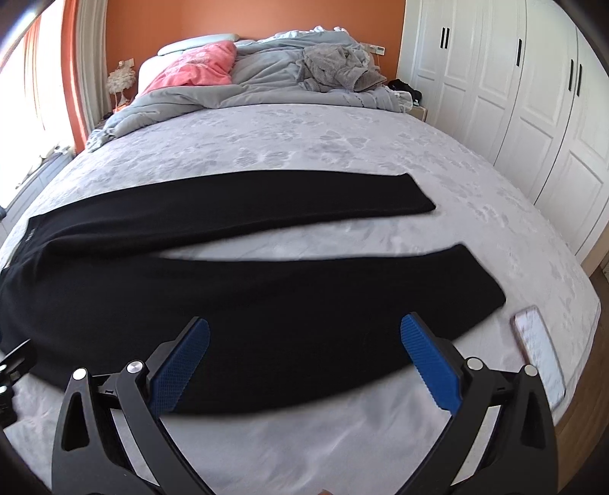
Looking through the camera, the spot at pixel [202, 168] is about 43.0 cm away.
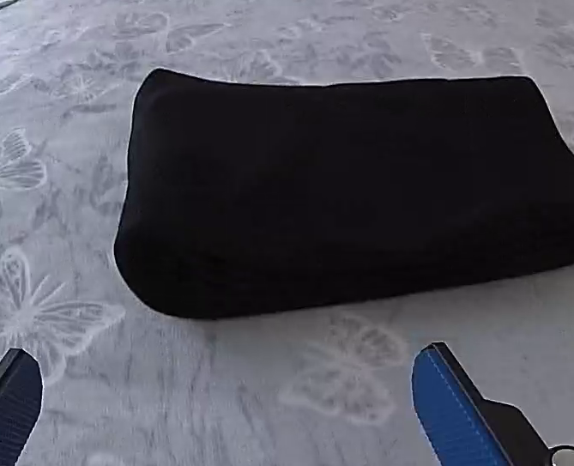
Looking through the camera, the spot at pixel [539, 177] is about 31.3 cm away.
